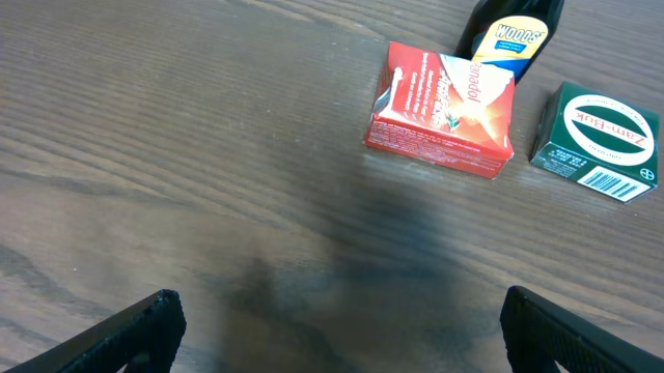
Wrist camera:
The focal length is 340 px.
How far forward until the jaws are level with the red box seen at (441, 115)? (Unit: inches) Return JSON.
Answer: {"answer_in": 5.0}
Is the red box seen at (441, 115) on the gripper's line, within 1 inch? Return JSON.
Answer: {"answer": false}
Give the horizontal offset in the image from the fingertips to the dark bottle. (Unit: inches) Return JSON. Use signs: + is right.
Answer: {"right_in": 4.3}
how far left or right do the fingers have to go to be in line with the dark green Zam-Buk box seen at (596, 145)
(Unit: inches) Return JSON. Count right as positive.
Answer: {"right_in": 6.4}
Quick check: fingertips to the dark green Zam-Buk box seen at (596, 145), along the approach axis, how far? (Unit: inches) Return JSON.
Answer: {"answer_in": 4.9}
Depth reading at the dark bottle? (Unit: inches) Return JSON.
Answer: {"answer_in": 7.9}
